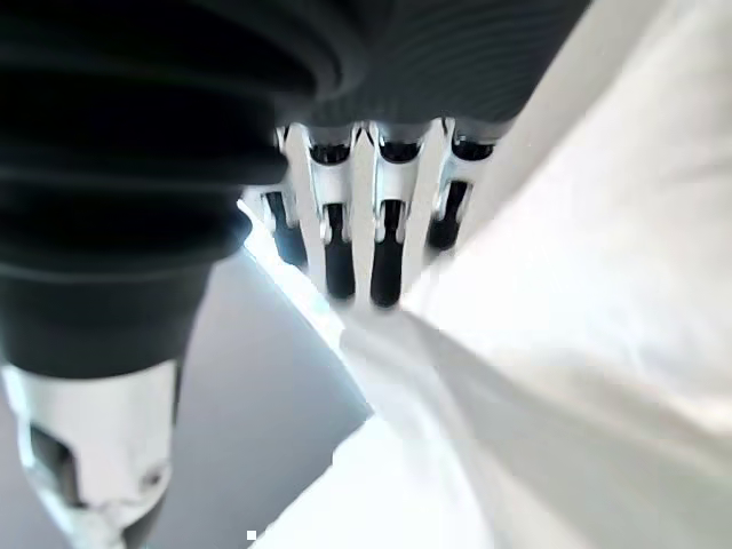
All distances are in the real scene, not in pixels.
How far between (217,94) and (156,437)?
3.14 inches

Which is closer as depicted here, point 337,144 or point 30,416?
point 30,416

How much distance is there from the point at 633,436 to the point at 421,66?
1.053 feet

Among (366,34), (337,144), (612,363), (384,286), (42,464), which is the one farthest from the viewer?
(612,363)

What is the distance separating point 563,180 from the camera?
0.492 meters

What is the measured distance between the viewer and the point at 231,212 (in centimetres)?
6.5

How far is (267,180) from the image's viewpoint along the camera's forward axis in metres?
0.065

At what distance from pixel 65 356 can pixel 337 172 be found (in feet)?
0.329

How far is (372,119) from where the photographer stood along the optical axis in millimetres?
86

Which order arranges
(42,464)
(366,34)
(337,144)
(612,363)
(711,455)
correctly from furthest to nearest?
(612,363)
(711,455)
(337,144)
(42,464)
(366,34)

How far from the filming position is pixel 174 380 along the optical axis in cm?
8.9

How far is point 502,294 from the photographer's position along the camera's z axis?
46.5 cm

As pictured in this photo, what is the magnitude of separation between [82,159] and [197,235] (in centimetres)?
1.8

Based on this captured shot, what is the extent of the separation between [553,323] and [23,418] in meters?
0.411

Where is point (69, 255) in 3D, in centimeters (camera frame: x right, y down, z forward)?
(-4.0, -0.5, 5.2)

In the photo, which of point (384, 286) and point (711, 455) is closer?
point (384, 286)

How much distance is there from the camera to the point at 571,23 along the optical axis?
0.066m

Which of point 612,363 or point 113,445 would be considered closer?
point 113,445

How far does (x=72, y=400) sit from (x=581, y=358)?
1.233ft

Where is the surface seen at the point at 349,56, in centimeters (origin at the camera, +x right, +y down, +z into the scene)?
(0.0, -4.0, 6.2)

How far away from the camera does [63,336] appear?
0.063m

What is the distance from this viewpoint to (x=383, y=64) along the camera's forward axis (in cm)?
6.8

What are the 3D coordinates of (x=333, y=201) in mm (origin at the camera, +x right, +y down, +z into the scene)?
(-6, -36, 145)
